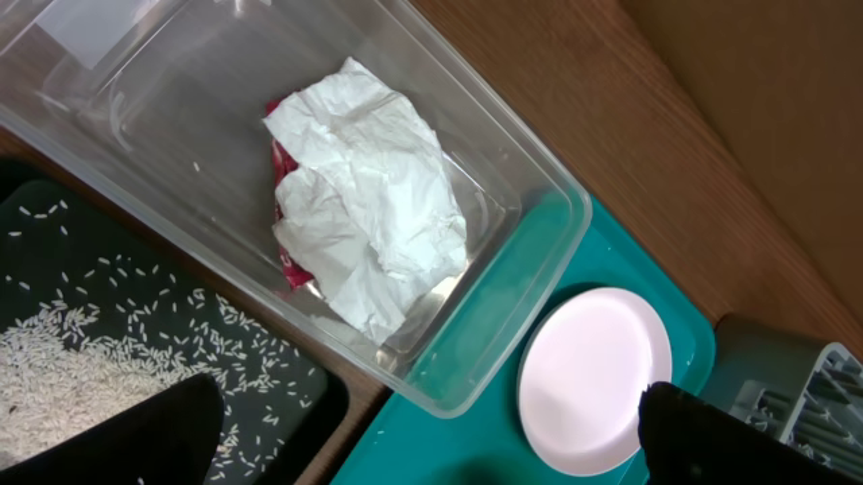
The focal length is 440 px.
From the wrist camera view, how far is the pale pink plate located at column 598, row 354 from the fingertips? 39.6 centimetres
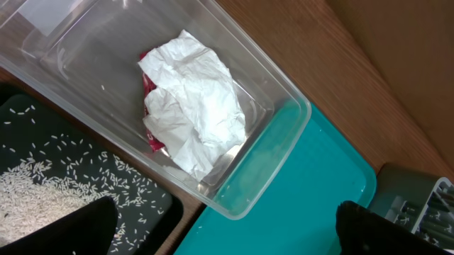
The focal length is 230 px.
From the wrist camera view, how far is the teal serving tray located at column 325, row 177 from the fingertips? 41.5 centimetres
